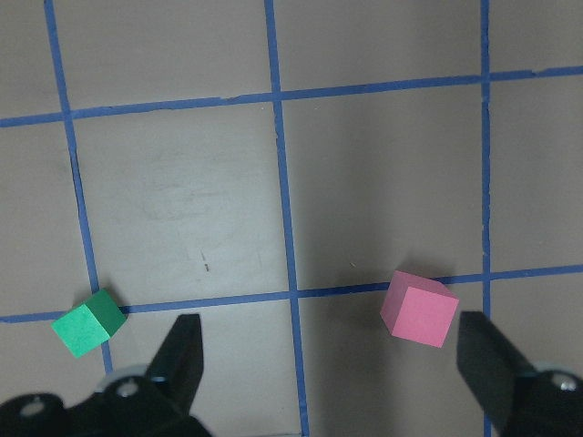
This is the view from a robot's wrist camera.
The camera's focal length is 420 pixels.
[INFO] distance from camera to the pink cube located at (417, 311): 46.8 centimetres
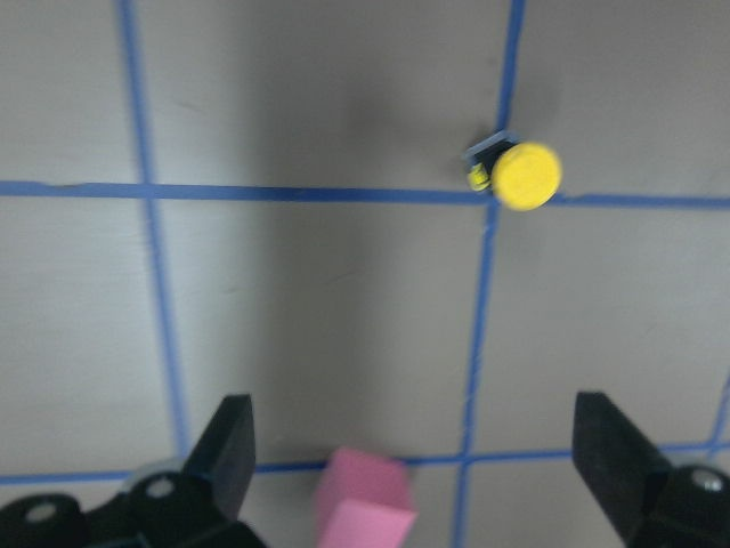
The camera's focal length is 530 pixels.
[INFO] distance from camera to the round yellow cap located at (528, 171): 31.5 centimetres
